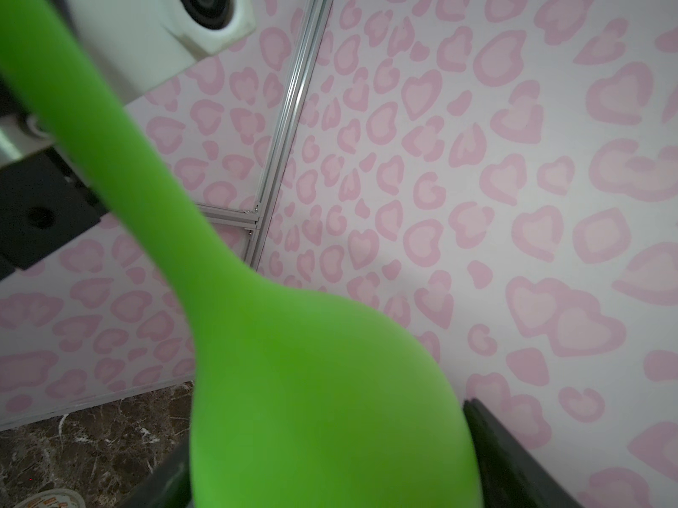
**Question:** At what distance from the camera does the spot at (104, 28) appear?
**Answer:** ~3.9 in

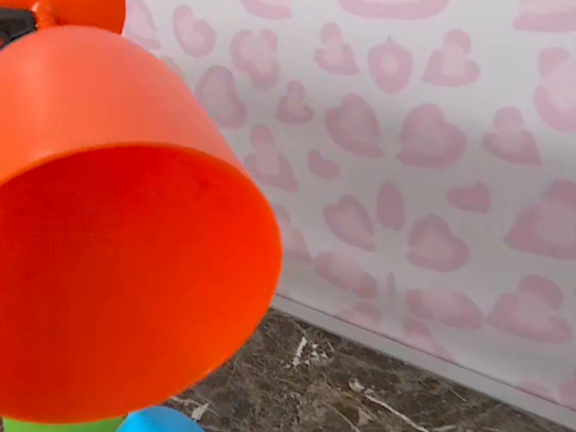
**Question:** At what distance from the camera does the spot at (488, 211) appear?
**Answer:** ~22.3 in

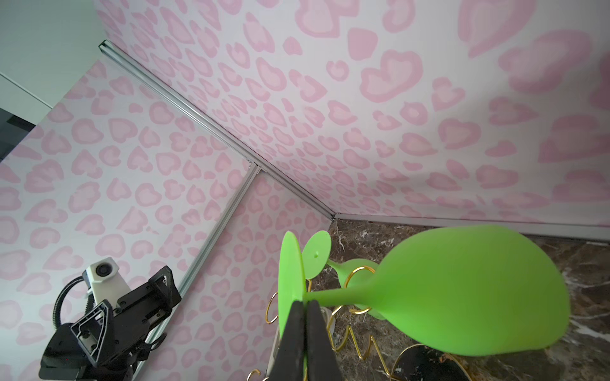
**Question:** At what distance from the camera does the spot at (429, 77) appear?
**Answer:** ~11.3 in

